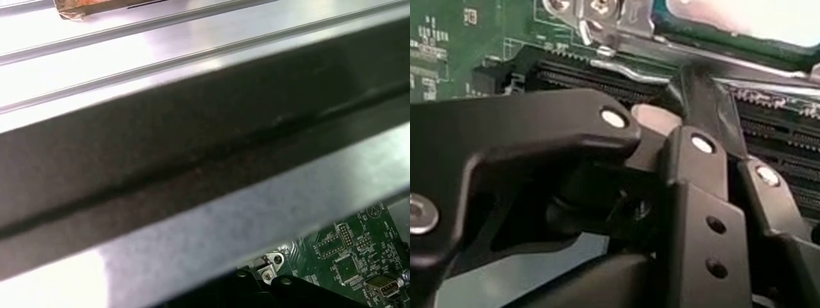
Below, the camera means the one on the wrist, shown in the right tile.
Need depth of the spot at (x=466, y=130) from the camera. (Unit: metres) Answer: roughly 0.093 m
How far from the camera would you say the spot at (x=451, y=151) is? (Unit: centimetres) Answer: roughly 8.7 cm
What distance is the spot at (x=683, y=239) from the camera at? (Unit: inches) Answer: roughly 3.4 in
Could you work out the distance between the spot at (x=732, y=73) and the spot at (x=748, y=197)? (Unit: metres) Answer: roughly 0.047 m
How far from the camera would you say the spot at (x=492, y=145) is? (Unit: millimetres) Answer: roughly 92 mm
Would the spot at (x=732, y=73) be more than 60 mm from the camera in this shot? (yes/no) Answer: yes
